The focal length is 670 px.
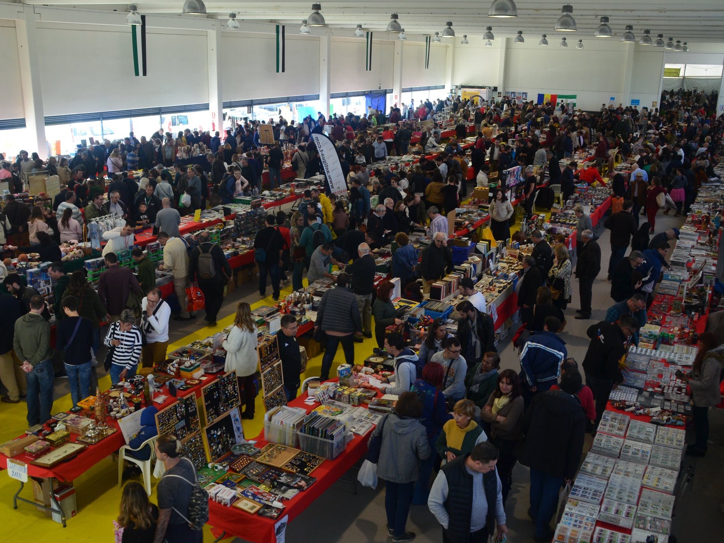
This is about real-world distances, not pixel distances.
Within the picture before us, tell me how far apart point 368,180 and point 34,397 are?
8819 mm

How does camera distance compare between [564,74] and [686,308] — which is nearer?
[686,308]

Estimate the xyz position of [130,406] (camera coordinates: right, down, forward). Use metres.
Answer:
(-2.08, 1.21, 5.94)

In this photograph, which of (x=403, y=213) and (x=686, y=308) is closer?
(x=686, y=308)

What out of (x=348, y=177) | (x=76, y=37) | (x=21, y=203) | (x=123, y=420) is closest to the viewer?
(x=123, y=420)

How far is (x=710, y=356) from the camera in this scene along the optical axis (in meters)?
6.10

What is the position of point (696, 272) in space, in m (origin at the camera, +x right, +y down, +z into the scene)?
(4.75, 0.01, 9.50)

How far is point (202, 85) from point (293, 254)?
43.7ft

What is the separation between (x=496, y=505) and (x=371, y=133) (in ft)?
60.4

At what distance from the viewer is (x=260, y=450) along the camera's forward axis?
535 centimetres

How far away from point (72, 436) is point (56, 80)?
1358 cm

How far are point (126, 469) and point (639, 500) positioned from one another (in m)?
4.22

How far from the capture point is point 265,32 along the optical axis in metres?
22.8

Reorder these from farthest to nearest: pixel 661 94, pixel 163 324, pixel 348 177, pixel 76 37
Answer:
pixel 661 94 → pixel 76 37 → pixel 348 177 → pixel 163 324

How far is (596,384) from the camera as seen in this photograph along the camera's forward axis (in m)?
6.40

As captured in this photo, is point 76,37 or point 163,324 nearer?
point 163,324

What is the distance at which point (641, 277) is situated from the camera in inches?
331

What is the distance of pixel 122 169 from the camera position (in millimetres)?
15410

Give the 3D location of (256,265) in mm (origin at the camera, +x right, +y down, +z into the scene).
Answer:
(-1777, -93, 11146)

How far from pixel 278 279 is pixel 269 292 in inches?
29.2

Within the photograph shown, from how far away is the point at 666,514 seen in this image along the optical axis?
460 cm

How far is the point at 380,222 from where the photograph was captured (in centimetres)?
1059

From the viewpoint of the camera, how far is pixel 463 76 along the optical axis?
3825cm
